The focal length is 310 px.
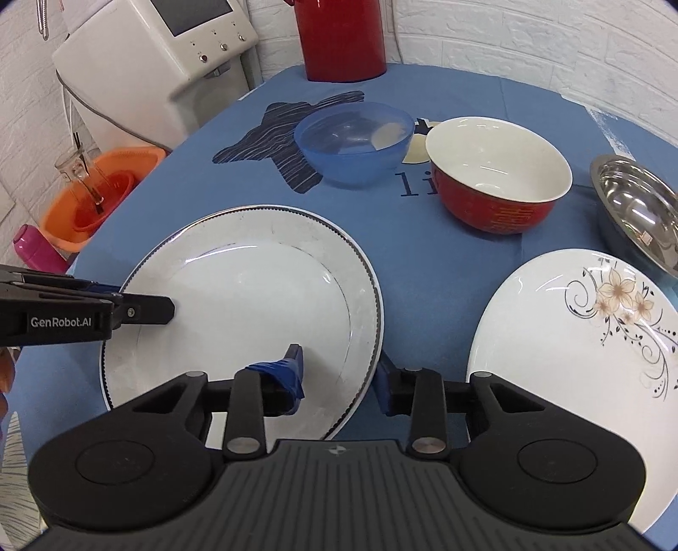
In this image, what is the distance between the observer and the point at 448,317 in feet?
0.597

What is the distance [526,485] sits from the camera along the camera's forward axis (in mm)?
41

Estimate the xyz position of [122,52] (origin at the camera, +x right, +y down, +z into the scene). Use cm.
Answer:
(-37.6, -39.0, 34.6)

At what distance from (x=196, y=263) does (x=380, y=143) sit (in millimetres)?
204

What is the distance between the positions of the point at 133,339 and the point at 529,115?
484 millimetres

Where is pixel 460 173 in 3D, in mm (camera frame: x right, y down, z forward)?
(100, -84, 235)

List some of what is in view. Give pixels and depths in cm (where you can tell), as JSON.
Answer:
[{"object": "steel bowl", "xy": [639, 211]}, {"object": "flowered plate", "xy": [584, 352], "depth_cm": 14.7}, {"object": "white machine", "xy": [156, 63], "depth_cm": 36.4}, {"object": "orange basin", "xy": [140, 161], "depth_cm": 56.6}, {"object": "blue bowl", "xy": [354, 143], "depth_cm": 29.2}, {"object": "red jug", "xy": [339, 38], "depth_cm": 37.8}]

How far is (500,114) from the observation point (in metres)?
0.328

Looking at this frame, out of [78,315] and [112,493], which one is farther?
[78,315]

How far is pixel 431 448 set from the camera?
56mm

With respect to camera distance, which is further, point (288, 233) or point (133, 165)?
point (133, 165)

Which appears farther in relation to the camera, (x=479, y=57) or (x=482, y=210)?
(x=479, y=57)

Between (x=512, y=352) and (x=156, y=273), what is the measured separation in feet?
0.702

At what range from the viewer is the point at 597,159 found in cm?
19.2

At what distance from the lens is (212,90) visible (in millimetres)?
515

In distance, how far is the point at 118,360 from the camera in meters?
0.141

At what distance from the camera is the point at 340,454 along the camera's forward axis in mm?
55

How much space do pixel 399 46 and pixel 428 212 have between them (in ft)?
1.370
